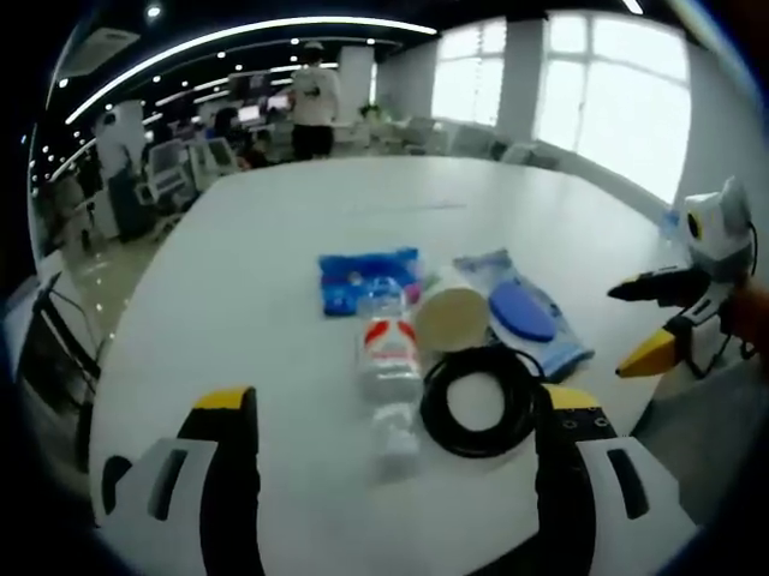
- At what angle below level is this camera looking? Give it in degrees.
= 40
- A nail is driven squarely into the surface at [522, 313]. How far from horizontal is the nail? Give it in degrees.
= 88
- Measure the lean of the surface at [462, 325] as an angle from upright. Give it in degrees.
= 16
